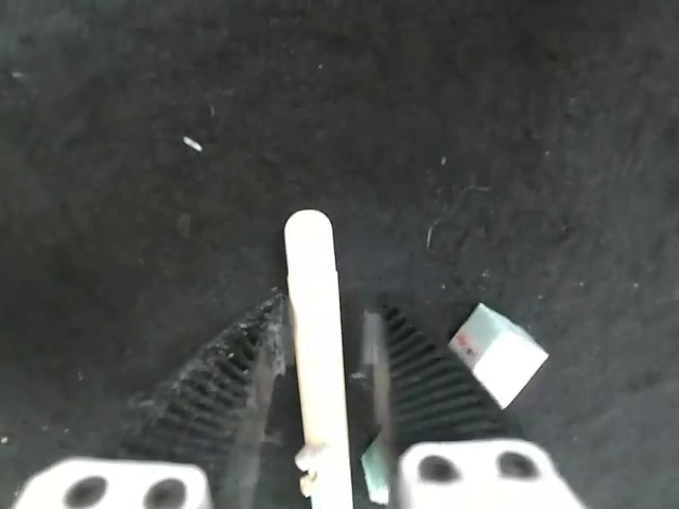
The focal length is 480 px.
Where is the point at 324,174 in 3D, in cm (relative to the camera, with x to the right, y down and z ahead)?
(-0.2, -1.9, 12.0)

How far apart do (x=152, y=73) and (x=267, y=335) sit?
0.065 meters

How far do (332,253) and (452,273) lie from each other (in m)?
0.035

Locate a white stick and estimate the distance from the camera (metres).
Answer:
(312,286), 0.118 metres

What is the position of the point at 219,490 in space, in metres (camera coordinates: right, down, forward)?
(-0.018, 0.038, 0.077)

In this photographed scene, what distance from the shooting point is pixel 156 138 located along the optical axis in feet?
0.374

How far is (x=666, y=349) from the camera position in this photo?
151 millimetres

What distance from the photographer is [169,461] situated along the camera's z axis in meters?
0.080

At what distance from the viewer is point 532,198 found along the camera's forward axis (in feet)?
0.422

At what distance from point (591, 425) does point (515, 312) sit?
0.053 metres

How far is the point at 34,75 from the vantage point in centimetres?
10.6

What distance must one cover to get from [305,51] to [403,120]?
0.093 feet

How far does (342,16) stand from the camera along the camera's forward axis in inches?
4.29

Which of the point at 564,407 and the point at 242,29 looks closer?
the point at 242,29

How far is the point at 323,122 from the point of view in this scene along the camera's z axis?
0.116m

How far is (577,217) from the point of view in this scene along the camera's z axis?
5.20 inches
